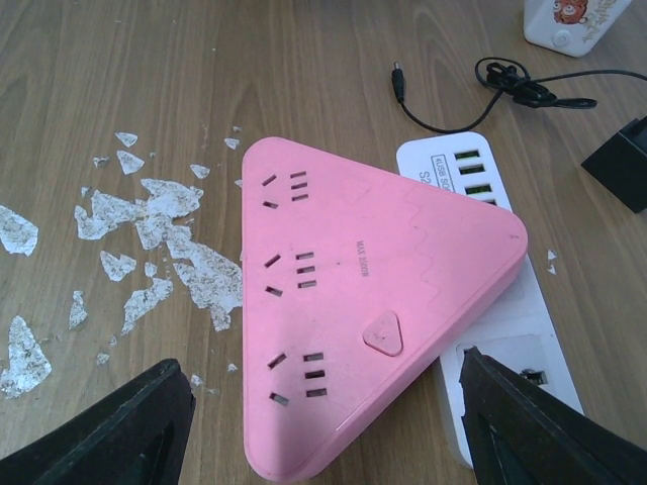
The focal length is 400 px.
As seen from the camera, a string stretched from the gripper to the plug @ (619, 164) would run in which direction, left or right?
right
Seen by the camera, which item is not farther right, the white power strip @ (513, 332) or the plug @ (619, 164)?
the white power strip
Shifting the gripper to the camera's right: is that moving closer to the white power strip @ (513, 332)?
yes
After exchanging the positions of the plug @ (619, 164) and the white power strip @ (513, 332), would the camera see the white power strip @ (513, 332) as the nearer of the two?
no
